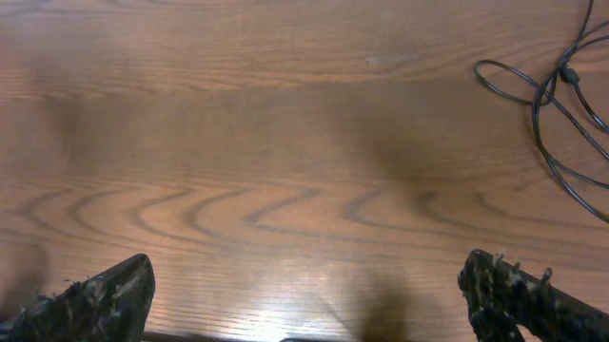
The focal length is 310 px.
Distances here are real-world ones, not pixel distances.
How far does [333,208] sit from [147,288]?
354 mm

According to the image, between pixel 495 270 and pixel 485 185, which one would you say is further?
pixel 485 185

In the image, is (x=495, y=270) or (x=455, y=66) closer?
(x=495, y=270)

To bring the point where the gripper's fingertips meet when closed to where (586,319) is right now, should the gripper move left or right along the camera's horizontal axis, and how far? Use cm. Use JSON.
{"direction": "right", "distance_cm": 5.4}

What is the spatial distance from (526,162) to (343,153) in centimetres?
24.5

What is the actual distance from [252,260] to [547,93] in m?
0.482

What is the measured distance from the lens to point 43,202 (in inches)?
20.36

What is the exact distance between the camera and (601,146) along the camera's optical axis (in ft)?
1.320

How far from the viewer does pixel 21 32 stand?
2.207ft

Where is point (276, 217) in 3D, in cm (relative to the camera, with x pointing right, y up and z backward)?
(-3.6, -6.8, -44.5)

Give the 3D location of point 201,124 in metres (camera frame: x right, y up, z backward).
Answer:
(-0.168, 0.075, -0.517)

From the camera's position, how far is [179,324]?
418 millimetres

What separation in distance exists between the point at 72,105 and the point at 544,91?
79.5 centimetres

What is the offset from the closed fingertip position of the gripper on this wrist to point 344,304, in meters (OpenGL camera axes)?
(0.056, -0.138, -0.298)

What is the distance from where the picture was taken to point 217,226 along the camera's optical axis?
1.492ft

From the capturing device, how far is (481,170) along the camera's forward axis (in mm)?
419

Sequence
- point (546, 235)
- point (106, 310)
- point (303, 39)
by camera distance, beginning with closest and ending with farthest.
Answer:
1. point (106, 310)
2. point (546, 235)
3. point (303, 39)

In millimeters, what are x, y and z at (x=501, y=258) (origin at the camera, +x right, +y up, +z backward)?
(249, -111, -380)

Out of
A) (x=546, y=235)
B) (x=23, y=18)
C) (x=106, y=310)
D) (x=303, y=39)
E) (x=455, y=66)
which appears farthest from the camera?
(x=23, y=18)

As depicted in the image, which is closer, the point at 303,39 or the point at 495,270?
the point at 495,270

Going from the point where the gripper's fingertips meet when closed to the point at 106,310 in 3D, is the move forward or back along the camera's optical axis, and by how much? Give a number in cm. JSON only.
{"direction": "back", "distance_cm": 2.1}

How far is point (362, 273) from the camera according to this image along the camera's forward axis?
40.2cm

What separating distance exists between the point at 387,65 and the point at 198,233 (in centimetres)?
39.5

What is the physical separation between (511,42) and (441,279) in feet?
1.246

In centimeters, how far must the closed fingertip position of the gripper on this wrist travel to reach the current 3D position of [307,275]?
33.5

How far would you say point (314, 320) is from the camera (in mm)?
393

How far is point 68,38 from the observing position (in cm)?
64.3
